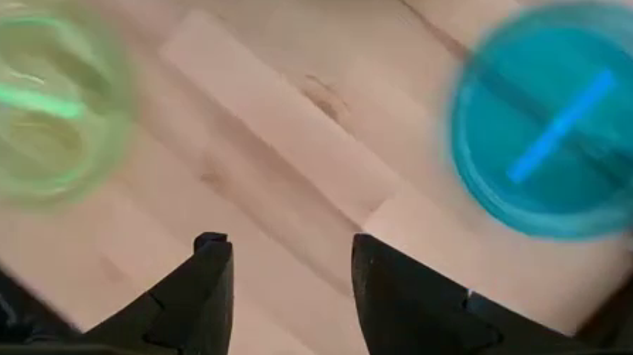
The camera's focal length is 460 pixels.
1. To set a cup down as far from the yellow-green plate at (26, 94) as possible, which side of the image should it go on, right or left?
right
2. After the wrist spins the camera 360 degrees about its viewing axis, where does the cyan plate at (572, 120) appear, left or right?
right
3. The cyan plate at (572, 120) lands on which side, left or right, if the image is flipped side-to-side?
left
